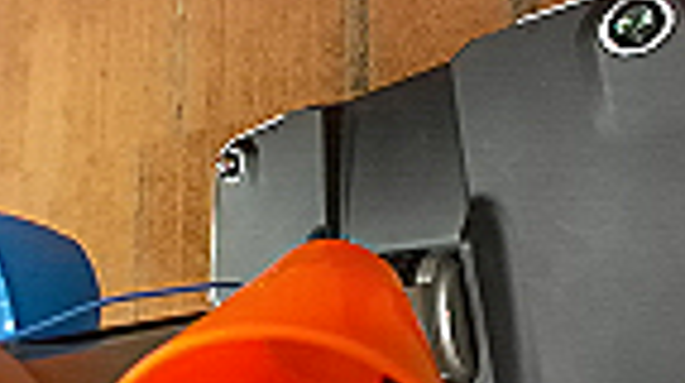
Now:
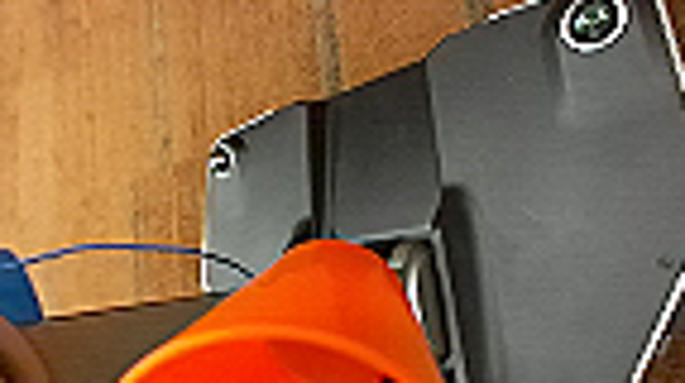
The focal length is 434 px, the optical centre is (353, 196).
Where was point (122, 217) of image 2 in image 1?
[127, 180]
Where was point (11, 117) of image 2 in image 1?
[24, 64]
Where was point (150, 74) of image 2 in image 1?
[169, 36]
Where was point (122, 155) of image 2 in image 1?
[133, 117]
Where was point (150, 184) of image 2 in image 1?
[160, 150]
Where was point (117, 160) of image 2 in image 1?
[127, 121]
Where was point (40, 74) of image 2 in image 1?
[56, 22]
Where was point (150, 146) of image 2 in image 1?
[163, 111]
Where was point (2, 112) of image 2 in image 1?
[15, 58]
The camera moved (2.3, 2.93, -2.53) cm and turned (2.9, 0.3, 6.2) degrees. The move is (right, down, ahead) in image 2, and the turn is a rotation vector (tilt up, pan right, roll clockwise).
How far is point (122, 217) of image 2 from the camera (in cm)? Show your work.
In image 1: (127, 180)
Lens distortion: small
With the camera's turn undone = (127, 180) rotated by (-2.9, -0.3, -6.2) degrees = (125, 227)
Shift in y = 227 − 217 = 10 px
Pixels from centre = 227 − 196 = 31 px
Depth = (focal length × move down − pixels from centre × move ahead) / shift = (434 × 2.93 − 31 × (-2.53)) / 10 = (1271.62 − (-78.43)) / 10 = 1350.05 / 10 = 135.0 cm
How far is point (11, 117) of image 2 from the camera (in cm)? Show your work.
In image 1: (24, 64)
Lens distortion: small
With the camera's turn undone = (24, 64) rotated by (-2.9, -0.3, -6.2) degrees = (13, 123)
Shift in y = 123 − 117 = 6 px, too small to triangulate
Depth by eye ≈ 182.3 cm
